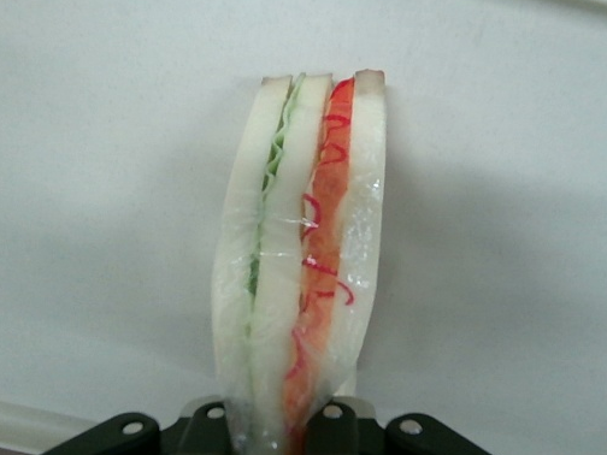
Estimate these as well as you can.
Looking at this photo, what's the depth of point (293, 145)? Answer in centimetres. 15.0 cm.
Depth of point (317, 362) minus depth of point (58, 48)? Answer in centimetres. -7.8 cm.
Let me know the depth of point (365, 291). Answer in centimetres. 12.8 cm.
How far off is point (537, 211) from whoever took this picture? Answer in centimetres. 19.7 cm.
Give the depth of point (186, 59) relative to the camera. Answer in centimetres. 19.2 cm.
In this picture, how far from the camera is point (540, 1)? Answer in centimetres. 17.4 cm.
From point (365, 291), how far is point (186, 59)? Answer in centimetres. 12.6 cm.
